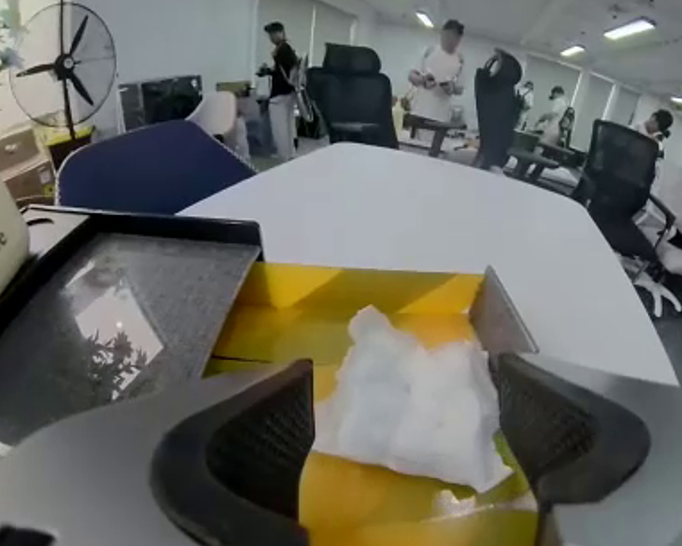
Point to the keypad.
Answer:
Keypad not found
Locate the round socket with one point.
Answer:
Not in frame
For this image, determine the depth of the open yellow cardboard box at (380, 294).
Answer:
20.7 cm
